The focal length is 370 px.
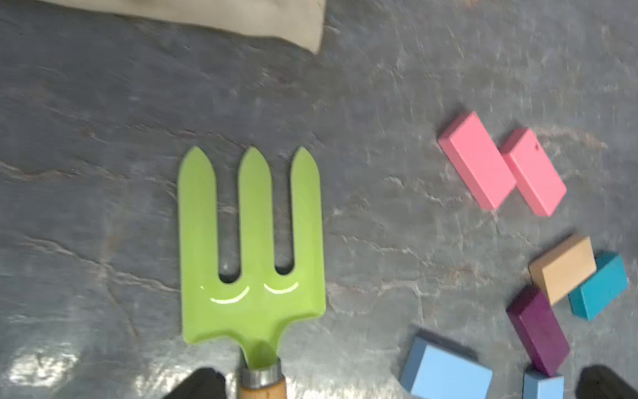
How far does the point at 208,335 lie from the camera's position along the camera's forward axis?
19.9 centimetres

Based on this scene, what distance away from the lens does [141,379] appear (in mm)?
197

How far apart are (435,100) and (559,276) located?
0.530ft

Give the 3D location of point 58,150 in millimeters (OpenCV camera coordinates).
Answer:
(-109, -21, 185)

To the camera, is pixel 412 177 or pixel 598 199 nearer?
pixel 412 177

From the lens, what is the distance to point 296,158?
0.688ft

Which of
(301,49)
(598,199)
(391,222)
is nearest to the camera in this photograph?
(301,49)

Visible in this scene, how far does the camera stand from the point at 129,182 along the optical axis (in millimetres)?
192

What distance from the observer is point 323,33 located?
21.4 cm

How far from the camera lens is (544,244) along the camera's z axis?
0.895ft

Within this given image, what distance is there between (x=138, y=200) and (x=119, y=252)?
2.3cm

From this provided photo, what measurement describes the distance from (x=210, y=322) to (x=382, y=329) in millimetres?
100

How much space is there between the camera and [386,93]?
0.745ft

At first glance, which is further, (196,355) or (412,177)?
(412,177)

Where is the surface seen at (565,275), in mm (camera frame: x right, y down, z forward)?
(193, 56, 262)

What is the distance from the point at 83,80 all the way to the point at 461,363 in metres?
0.25

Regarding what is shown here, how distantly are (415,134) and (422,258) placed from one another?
0.252ft

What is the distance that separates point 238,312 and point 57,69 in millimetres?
130

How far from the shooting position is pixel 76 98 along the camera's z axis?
7.29 inches

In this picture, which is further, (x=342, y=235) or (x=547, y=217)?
(x=547, y=217)

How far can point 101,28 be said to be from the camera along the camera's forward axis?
18.6 cm

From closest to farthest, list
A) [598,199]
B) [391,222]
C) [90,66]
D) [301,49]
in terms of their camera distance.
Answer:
[90,66], [301,49], [391,222], [598,199]

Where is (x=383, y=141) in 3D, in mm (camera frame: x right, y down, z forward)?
(42, -34, 228)
